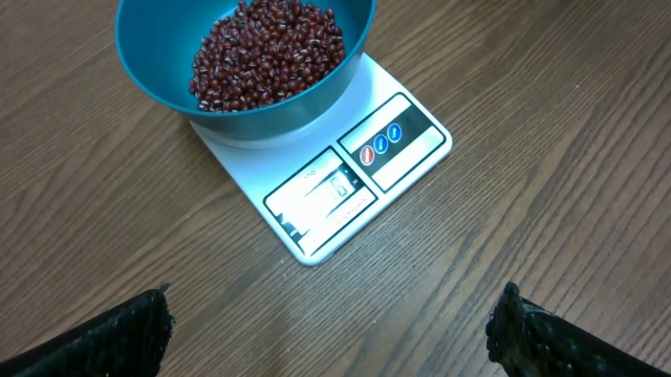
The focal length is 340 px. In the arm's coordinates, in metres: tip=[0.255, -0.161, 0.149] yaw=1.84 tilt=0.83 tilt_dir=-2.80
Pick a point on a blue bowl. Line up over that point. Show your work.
Blue bowl: at (161, 25)
Spot straight below the gripper: (353, 316)
Error right in the image ~ -0.136 m
Error up in the image ~ 0.199 m
Image right, in the arm's axes = (cos(yaw), sin(yaw)) = (cos(1.84), sin(1.84)) = (-0.266, 0.964)
Image up, in the arm's axes = (-sin(yaw), cos(yaw)) = (-0.964, -0.266)
Move = error right * image right + error up * image up = -0.136 * (-0.266, 0.964) + 0.199 * (-0.964, -0.266) = (-0.156, -0.184) m
Goal = tip + move = (0.255, -0.161) + (-0.156, -0.184) = (0.099, -0.345) m
Distance to move = sqrt((-0.156)**2 + (-0.184)**2) = 0.241 m
Lined up already (within 0.02 m)? 0.241 >= 0.02, so no
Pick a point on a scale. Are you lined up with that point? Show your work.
Scale: at (320, 176)
Spot straight below the gripper: (353, 316)
Error right in the image ~ -0.023 m
Error up in the image ~ 0.100 m
Image right, in the arm's axes = (cos(yaw), sin(yaw)) = (cos(1.84), sin(1.84)) = (-0.266, 0.964)
Image up, in the arm's axes = (-sin(yaw), cos(yaw)) = (-0.964, -0.266)
Move = error right * image right + error up * image up = -0.023 * (-0.266, 0.964) + 0.100 * (-0.964, -0.266) = (-0.090, -0.049) m
Goal = tip + move = (0.255, -0.161) + (-0.090, -0.049) = (0.165, -0.210) m
Distance to move = sqrt((-0.090)**2 + (-0.049)**2) = 0.102 m
Lined up (within 0.02 m)? 0.102 >= 0.02, so no
